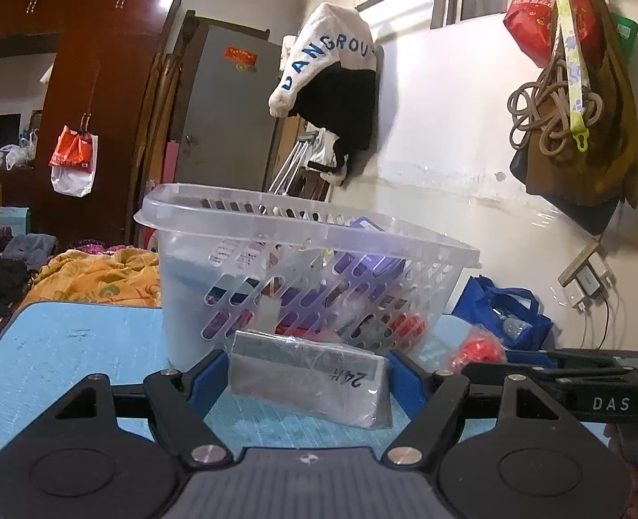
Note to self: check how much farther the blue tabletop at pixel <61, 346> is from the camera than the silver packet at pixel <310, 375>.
76mm

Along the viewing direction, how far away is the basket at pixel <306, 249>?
214mm

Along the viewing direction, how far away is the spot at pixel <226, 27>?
2275mm

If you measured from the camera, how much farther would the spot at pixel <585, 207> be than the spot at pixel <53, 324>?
249mm

